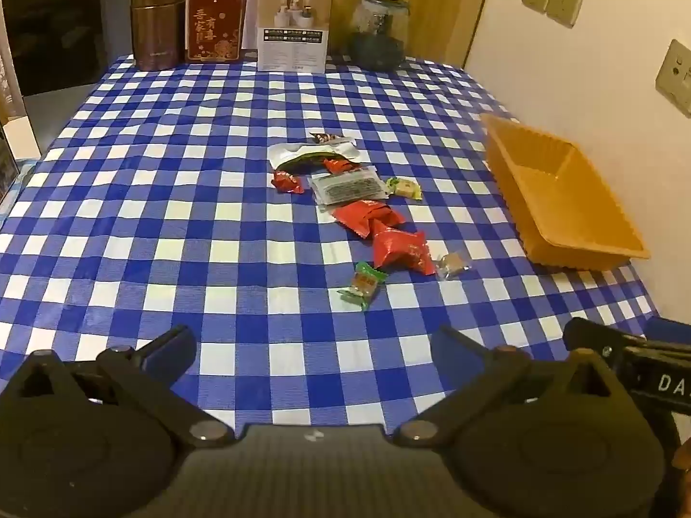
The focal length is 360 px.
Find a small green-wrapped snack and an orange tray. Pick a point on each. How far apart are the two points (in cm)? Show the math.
Small green-wrapped snack: pixel (365, 281), depth: about 31.7 cm
Orange tray: pixel (568, 216), depth: about 44.8 cm
Gap in the image plane: about 35.2 cm
Depth gap = 44.8 - 31.7 = 13.1 cm
Total distance = sqrt(gap in the image plane^2 + depth gap^2) = sqrt(35.2^2 + 13.1^2) = 37.6 cm
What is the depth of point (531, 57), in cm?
57.8
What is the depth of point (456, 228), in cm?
39.9
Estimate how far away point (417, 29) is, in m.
0.739
